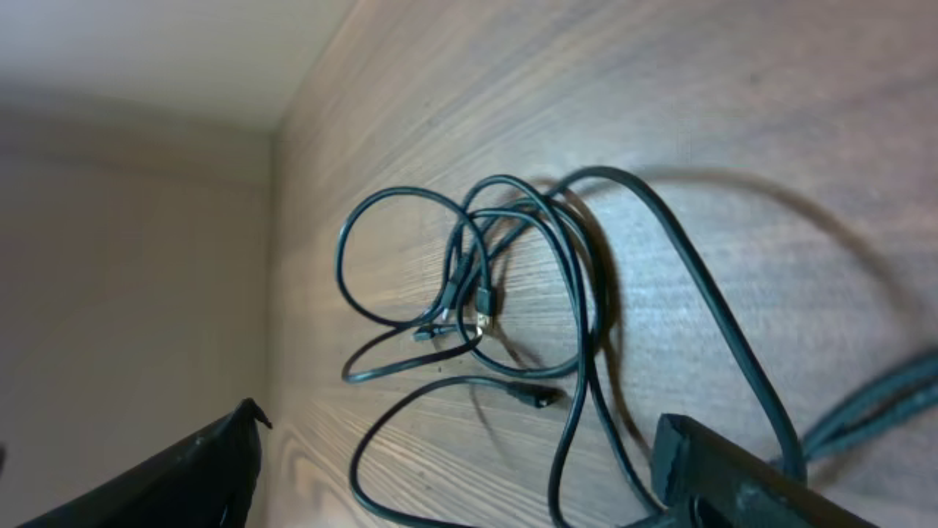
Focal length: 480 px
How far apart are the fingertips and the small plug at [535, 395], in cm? 19.7
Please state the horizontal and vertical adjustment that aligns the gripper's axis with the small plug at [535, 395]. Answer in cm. 4.2 to the right / 11.7 down
